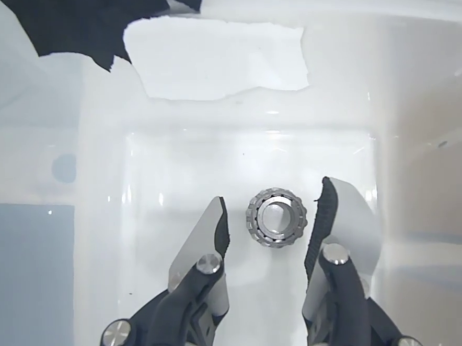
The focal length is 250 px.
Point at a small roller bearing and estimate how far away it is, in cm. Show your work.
Pixel: (276, 224)
Edges: (276, 188), (276, 248)
Size in the image = 248 - 188 = 60 px
Real size ≈ 3.7 cm
Depth = focal length · real size / size in the image = 250 · 3.7 / 60 = 15.4 cm
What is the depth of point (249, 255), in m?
0.16
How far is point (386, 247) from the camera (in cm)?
16.0
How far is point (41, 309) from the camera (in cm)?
15.2
